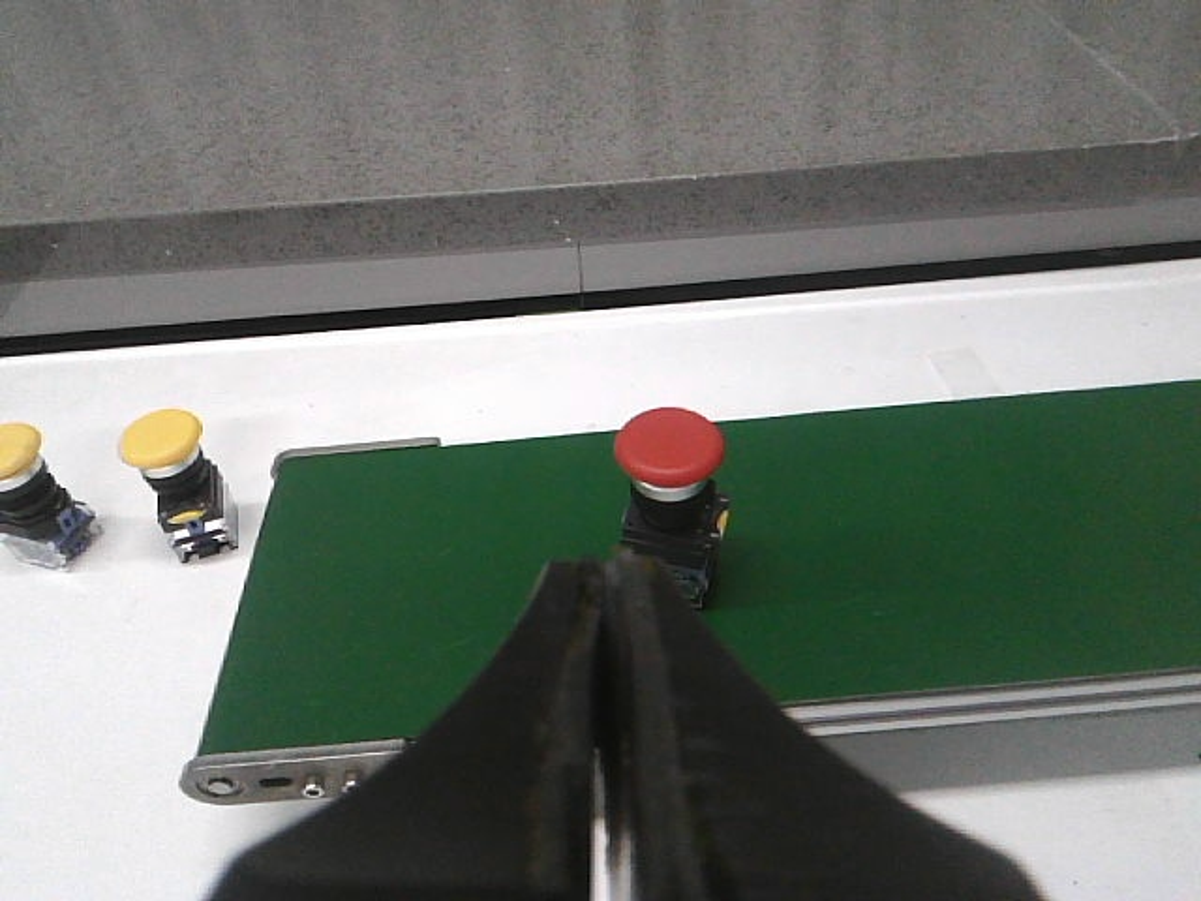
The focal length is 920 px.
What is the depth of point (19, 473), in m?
0.438
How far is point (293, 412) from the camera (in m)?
0.564
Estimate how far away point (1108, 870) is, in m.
0.343
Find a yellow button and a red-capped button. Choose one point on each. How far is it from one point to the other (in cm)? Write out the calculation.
Yellow button: pixel (160, 440), depth ≈ 43.8 cm
Red-capped button: pixel (668, 449), depth ≈ 31.8 cm
Offset across the image ≈ 23.2 cm
Depth offset = 43.8 - 31.8 = 12.0 cm
Straight-line distance = √(offset across the image² + depth offset²) = √(23.2² + 12.0²) = 26.1 cm
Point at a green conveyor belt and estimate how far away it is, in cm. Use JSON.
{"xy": [1003, 539], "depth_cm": 37.4}
